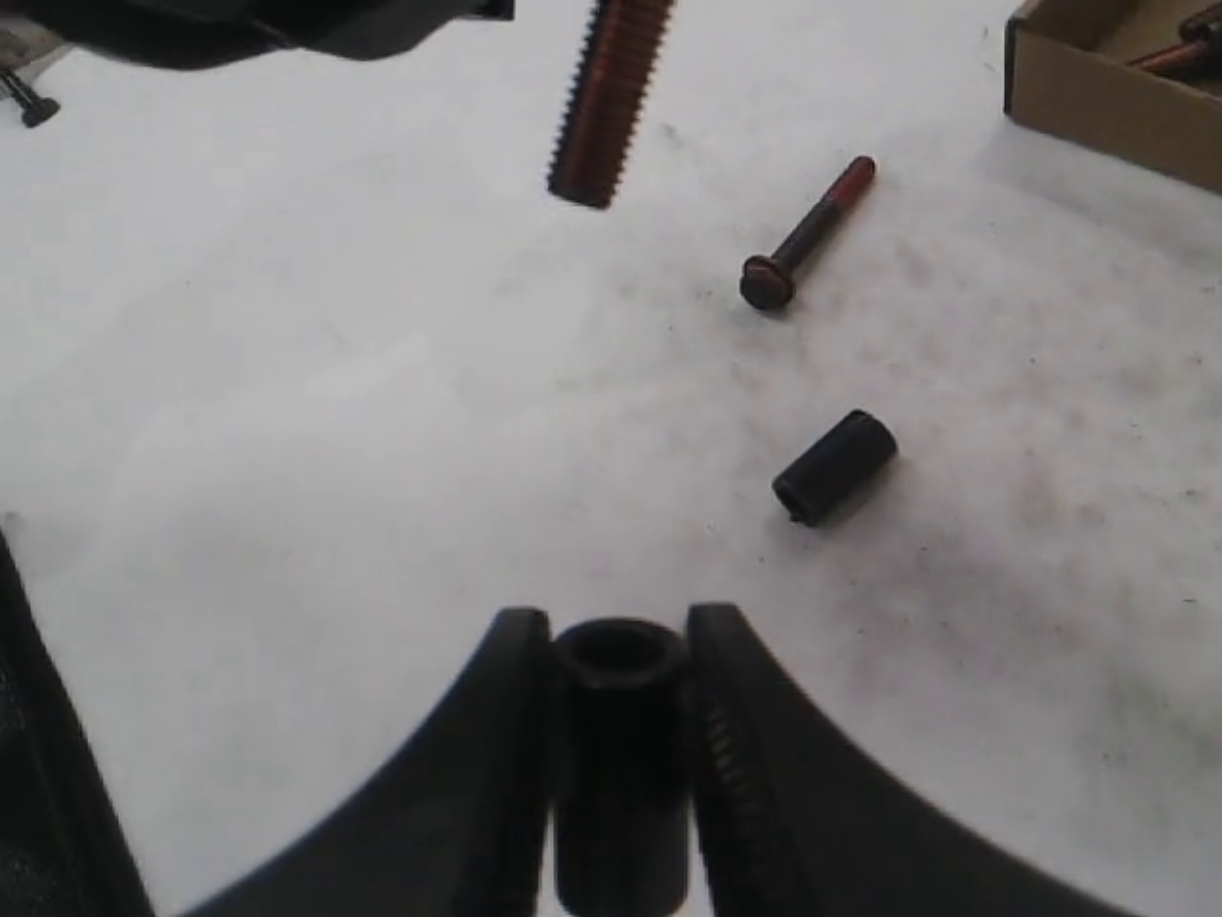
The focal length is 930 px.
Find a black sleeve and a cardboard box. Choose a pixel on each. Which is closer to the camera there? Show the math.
Black sleeve: pixel (621, 755), depth ≈ 10.5 cm
Cardboard box: pixel (1108, 98), depth ≈ 31.0 cm
Depths: 10.5 < 31.0
Answer: black sleeve
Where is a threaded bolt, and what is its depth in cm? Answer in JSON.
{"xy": [611, 98], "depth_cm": 11.6}
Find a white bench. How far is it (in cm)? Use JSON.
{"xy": [289, 440], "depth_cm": 35.8}
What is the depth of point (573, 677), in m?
0.105
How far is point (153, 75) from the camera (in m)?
0.559
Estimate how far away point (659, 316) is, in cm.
34.2
